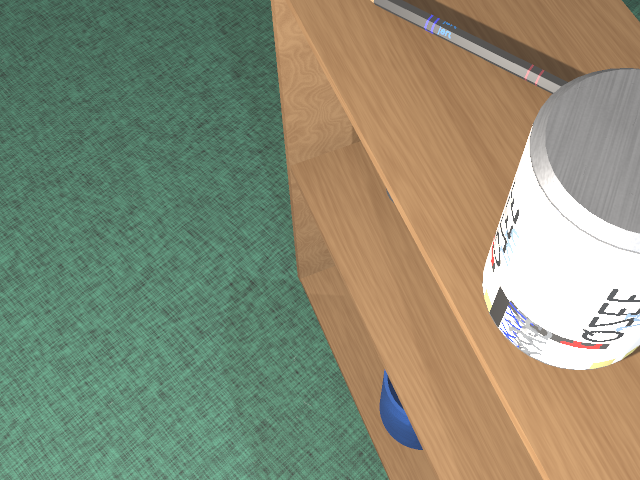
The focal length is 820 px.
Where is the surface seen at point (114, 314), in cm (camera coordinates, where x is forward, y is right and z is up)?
(80.1, -20.2, -7.3)

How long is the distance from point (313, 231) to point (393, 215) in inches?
5.55

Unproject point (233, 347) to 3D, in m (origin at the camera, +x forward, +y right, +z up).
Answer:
(0.782, -0.083, -0.103)

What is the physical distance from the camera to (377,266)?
0.59 meters

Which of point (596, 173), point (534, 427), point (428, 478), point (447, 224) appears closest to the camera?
point (596, 173)

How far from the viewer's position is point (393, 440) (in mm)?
728

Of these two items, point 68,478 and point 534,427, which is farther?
point 68,478

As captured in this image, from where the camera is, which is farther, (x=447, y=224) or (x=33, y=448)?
(x=33, y=448)

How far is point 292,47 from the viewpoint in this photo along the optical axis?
20.59 inches

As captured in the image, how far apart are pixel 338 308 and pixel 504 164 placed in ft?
1.37

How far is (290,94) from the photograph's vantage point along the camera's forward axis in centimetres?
56.2

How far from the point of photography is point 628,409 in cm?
33.4

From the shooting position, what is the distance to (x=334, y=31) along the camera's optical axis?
1.434 ft

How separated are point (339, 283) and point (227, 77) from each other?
11.72 inches

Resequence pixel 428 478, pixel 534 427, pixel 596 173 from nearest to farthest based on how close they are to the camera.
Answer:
pixel 596 173
pixel 534 427
pixel 428 478

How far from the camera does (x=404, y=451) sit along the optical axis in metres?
0.72

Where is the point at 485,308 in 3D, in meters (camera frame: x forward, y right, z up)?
(0.357, 0.072, -0.030)

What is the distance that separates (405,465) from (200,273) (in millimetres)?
276

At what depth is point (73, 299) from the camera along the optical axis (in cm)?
81.0

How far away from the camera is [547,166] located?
0.26 metres

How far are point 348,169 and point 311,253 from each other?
0.16m

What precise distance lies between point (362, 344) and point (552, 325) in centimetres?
47.0

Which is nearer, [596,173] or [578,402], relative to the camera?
[596,173]
